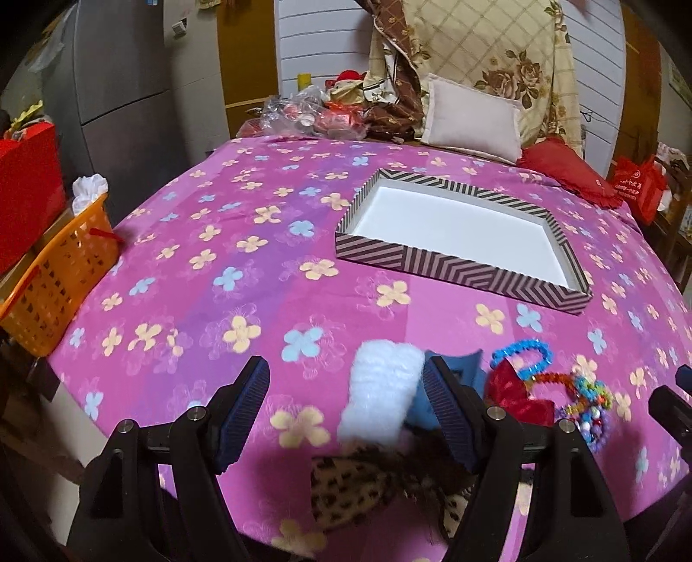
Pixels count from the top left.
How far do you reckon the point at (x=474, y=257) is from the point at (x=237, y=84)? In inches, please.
Approximately 55.4 inches
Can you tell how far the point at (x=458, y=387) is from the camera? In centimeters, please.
Approximately 8.6 centimeters
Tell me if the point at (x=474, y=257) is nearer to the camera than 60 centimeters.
Yes
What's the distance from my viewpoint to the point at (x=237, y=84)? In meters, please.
Approximately 0.970 meters
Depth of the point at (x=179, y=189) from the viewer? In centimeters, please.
Approximately 51.3 centimeters
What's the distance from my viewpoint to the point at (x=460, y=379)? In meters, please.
Approximately 0.169 meters
